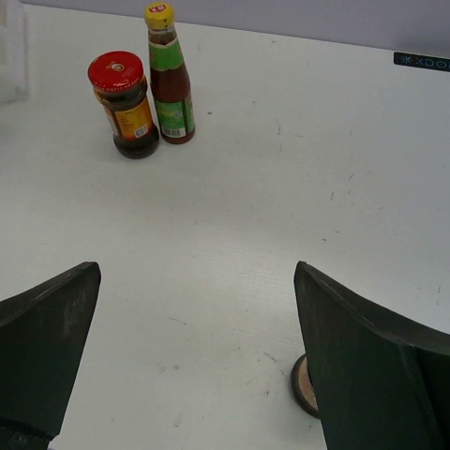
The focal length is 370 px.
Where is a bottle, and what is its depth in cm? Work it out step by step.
Pixel: (166, 73)
Edges: (150, 76), (187, 70)
Apparent size = sqrt((187 - 150)^2 + (76 - 70)^2) = 37 px
Physical size: about 4.7 cm
Depth = focal length * physical size / apparent size = 370 * 4.7 / 37 = 47.0 cm
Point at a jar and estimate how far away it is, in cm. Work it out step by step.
Pixel: (125, 103)
Edges: (109, 53), (144, 157)
Apparent size = sqrt((144 - 109)^2 + (157 - 53)^2) = 110 px
Physical size: about 14.3 cm
Depth = focal length * physical size / apparent size = 370 * 14.3 / 110 = 48.1 cm
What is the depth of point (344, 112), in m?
0.57
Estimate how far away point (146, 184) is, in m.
0.52
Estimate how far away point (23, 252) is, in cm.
47.2
